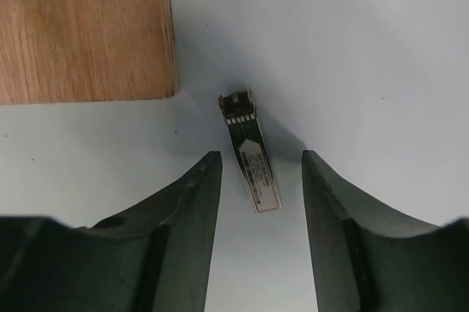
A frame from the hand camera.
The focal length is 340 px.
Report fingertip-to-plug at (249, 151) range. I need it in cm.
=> 0.6
